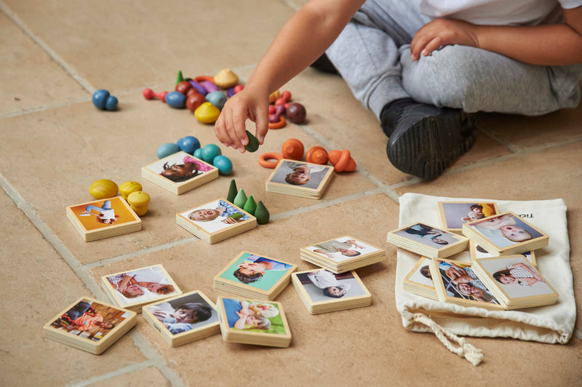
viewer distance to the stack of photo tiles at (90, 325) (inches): 34
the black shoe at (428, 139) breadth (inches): 3
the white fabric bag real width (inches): 6
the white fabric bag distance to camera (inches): 35
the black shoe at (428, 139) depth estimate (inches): 42
